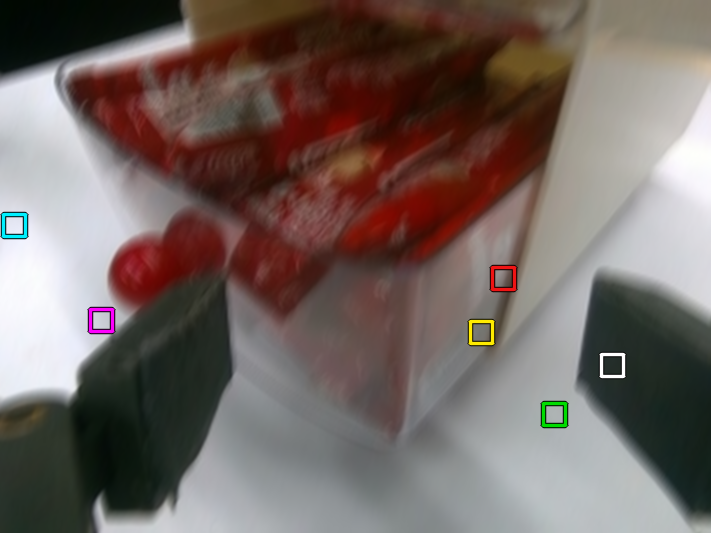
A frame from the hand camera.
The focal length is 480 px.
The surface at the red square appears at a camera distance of 108 millimetres.
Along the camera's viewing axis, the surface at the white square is 84 millimetres out.
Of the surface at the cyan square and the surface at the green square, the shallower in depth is the surface at the green square.
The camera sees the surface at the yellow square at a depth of 116 millimetres.
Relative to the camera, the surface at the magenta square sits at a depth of 176 millimetres.
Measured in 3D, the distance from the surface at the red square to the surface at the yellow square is 16 millimetres.
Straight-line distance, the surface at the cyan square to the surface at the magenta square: 83 millimetres.
